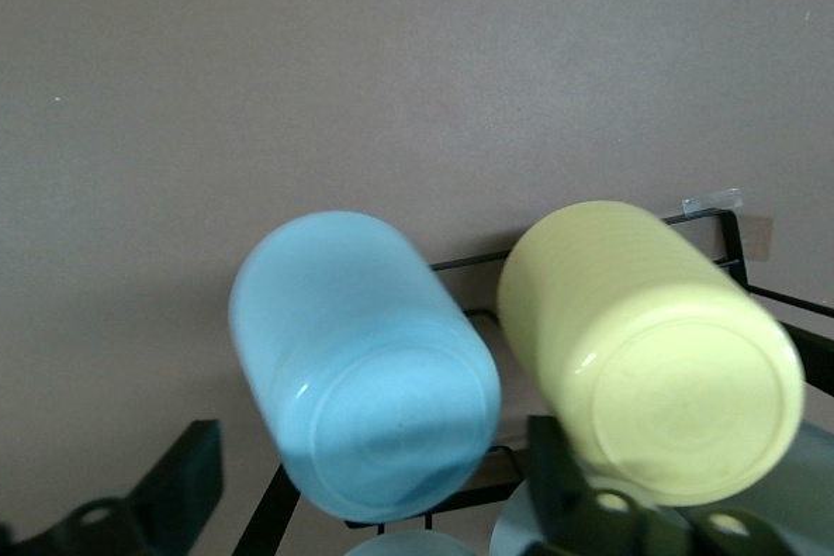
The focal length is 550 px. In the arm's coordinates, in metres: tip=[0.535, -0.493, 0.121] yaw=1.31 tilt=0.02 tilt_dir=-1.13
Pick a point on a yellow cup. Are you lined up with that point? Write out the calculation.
Yellow cup: at (651, 352)
Going straight down, the gripper lands at: (376, 430)
Gap right in the image ≈ 0.069 m
Gap up in the image ≈ 0.034 m
Image right, in the arm's axes = (cos(yaw), sin(yaw)) = (cos(1.31), sin(1.31)) = (0.258, 0.966)
Image up, in the arm's axes = (-sin(yaw), cos(yaw)) = (-0.966, 0.258)
Move = gap right × image right + gap up × image up = 0.069 × (0.258, 0.966) + 0.034 × (-0.966, 0.258) = (-0.015, 0.075) m
Goal = tip + move = (0.535, -0.493) + (-0.015, 0.075) = (0.520, -0.418) m
Length of the move = √((-0.015)² + 0.075²) = 0.076 m
Lined up (within 0.02 m)? 0.076 ≥ 0.02, so no
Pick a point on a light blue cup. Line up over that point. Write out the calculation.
Light blue cup: at (364, 373)
Going straight down, the gripper lands at: (376, 430)
Gap right in the image ≈ 0.001 m
Gap up in the image ≈ 0.029 m
Image right, in the arm's axes = (cos(yaw), sin(yaw)) = (cos(1.31), sin(1.31)) = (0.258, 0.966)
Image up, in the arm's axes = (-sin(yaw), cos(yaw)) = (-0.966, 0.258)
Move = gap right × image right + gap up × image up = 0.001 × (0.258, 0.966) + 0.029 × (-0.966, 0.258) = (-0.028, 0.008) m
Goal = tip + move = (0.535, -0.493) + (-0.028, 0.008) = (0.507, -0.485) m
Length of the move = √((-0.028)² + 0.008²) = 0.029 m
Lined up before the move (within 0.02 m)? 0.029 ≥ 0.02, so no
